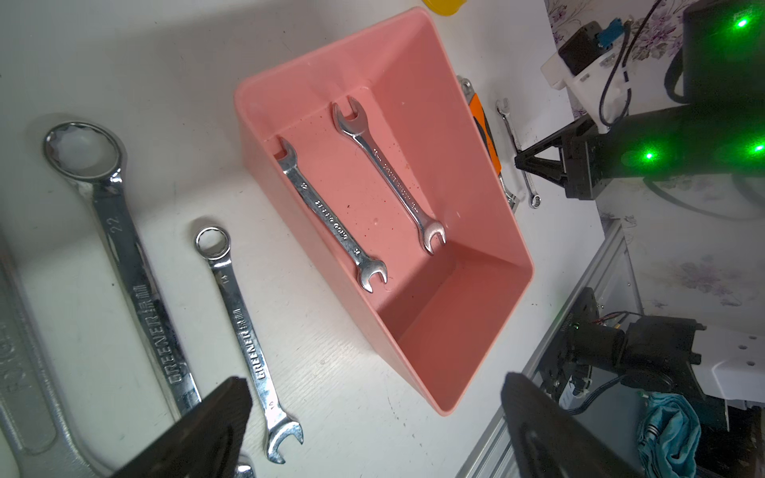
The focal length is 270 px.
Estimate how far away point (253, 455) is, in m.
0.20
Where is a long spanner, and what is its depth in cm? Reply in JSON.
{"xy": [370, 266], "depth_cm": 25.0}
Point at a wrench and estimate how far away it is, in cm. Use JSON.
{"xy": [354, 126], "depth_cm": 24.7}
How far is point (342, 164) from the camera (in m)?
0.24
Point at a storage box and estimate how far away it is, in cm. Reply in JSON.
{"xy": [431, 319], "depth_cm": 27.3}
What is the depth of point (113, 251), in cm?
16.0
